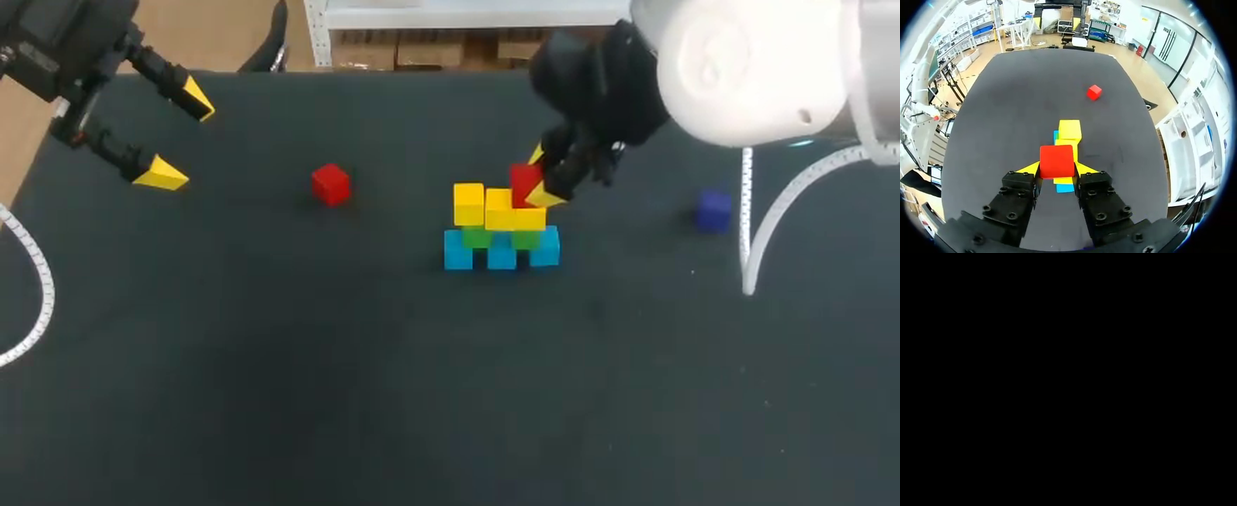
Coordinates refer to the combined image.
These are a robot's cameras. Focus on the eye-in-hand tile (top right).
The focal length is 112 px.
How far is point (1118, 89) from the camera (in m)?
0.34
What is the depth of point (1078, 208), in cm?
16.6
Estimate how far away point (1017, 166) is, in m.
0.20
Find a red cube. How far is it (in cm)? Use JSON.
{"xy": [1057, 160], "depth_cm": 10.0}
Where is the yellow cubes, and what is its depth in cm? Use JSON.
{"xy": [1069, 130], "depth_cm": 15.6}
